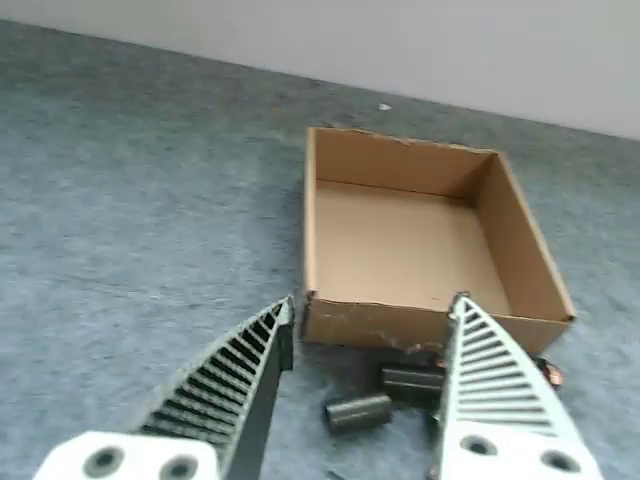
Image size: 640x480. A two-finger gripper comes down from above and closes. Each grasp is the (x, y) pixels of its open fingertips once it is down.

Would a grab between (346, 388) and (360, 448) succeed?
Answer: Yes

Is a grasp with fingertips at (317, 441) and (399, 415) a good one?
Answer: Yes

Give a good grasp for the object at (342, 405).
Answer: [[345, 382], [366, 455]]

